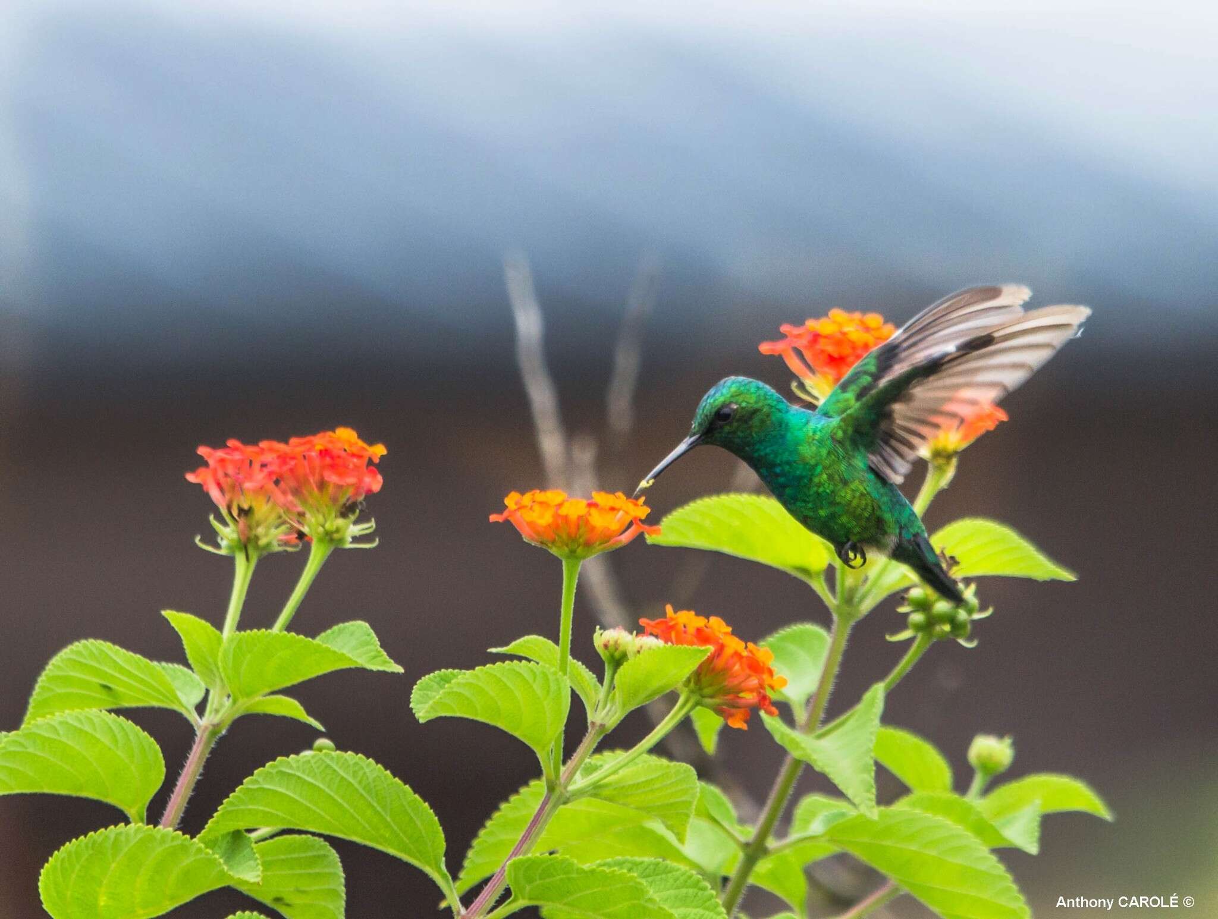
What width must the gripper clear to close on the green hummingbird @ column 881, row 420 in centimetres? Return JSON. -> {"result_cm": 6.0}
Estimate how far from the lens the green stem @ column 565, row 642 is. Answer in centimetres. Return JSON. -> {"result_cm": 36.2}
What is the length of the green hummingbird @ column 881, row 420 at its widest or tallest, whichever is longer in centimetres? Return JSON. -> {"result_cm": 11.5}
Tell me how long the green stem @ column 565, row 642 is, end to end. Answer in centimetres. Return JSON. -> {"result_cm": 4.3}
